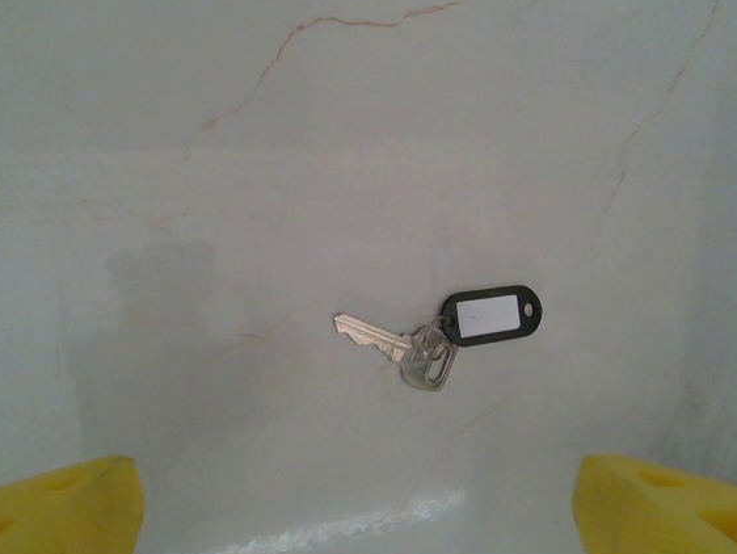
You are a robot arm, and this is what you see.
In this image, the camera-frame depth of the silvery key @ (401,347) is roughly 20cm.
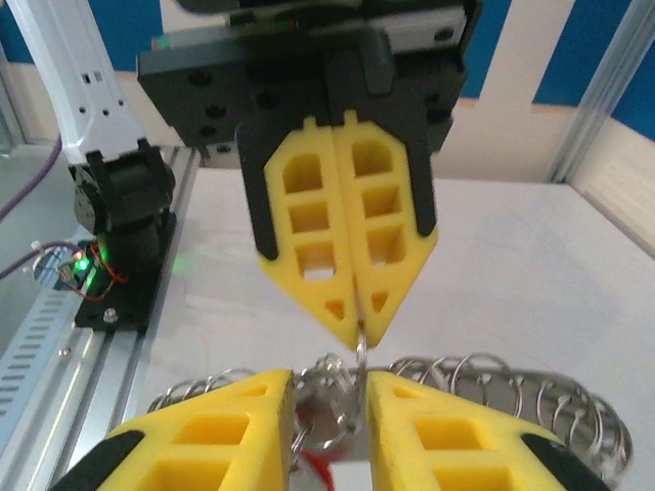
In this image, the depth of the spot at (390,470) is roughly 6cm.
